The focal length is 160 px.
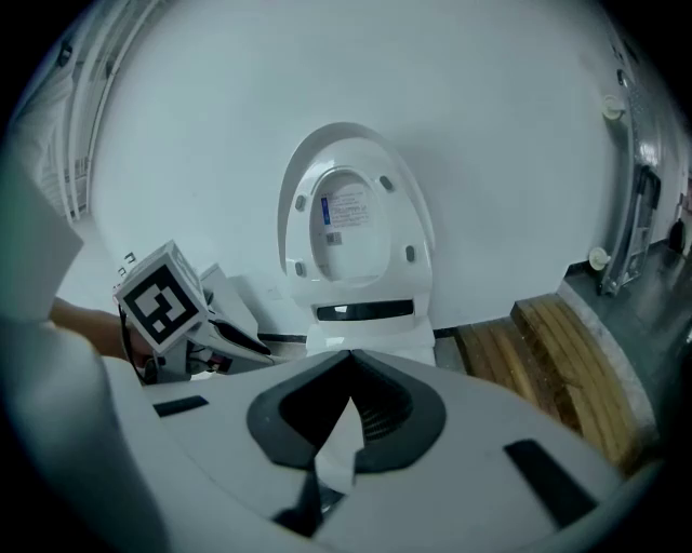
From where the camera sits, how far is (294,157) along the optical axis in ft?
1.252

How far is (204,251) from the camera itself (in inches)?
28.74

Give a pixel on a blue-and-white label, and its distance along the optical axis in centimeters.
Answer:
(344, 205), 44.9 centimeters

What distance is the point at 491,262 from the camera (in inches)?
22.05

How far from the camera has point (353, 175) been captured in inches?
15.83

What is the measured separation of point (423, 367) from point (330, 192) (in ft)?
1.542

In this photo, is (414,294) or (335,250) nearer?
(414,294)

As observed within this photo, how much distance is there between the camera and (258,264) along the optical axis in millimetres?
722

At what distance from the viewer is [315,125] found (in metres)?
0.394

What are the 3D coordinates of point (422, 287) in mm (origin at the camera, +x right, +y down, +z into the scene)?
(189, 41, 401)

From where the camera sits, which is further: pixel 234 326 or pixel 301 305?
pixel 301 305

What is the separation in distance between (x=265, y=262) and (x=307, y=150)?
52.0 cm

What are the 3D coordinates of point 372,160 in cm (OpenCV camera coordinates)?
(5.9, -28.6, 36.7)

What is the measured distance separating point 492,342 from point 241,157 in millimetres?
1372

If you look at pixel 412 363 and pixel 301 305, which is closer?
pixel 412 363

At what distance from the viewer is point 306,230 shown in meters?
0.425

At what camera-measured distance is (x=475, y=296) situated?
0.662 metres

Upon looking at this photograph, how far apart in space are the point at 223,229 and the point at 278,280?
14.32 inches
